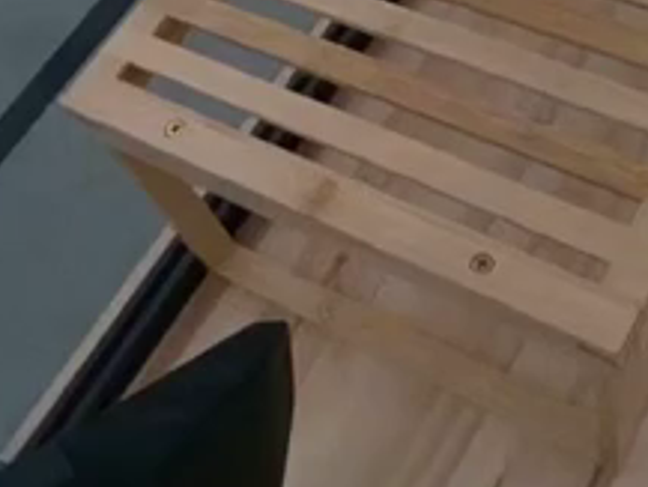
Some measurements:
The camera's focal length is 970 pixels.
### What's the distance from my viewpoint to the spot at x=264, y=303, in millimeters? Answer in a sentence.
Relative to the camera, the spot at x=264, y=303 sits at a depth of 548 mm.

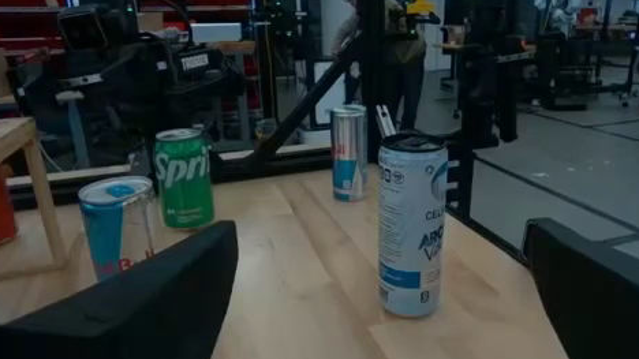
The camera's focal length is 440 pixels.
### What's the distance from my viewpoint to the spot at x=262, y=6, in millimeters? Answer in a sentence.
Relative to the camera, the spot at x=262, y=6 sits at a depth of 3855 mm.

